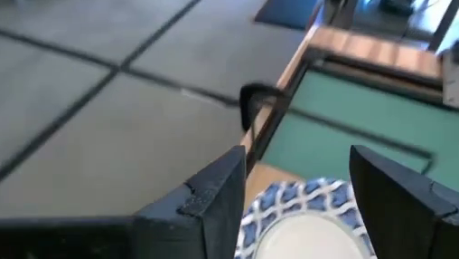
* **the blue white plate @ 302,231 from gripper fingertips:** 24.8 cm.
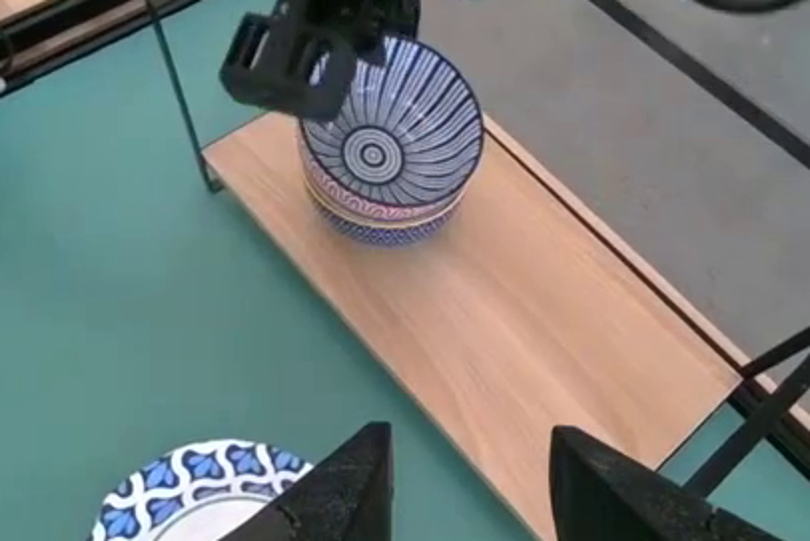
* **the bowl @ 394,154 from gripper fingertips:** 36.8 cm.
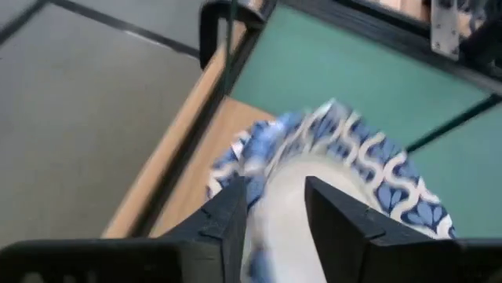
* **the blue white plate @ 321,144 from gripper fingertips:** 12.0 cm.
